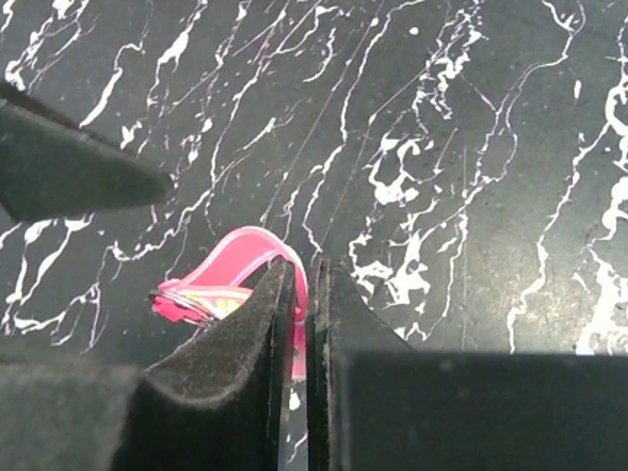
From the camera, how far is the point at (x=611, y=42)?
30.1 cm
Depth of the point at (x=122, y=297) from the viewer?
37.5 cm
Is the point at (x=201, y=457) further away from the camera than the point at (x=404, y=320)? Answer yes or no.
No
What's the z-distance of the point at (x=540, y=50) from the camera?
31.4 cm
